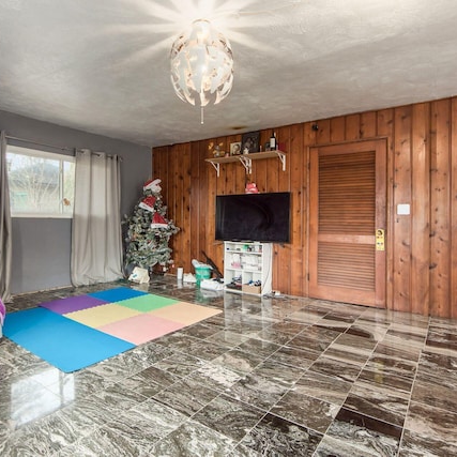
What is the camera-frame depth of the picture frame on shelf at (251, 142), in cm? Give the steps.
Edges: (250, 131), (250, 153)
Physical size across the view ~ 33.8 cm
Size in the image = 153 - 131 = 22 px
Focal length ~ 310 px
Depth = focal length * physical size / size in the image = 310 * 33.8 / 22 = 476.3 cm
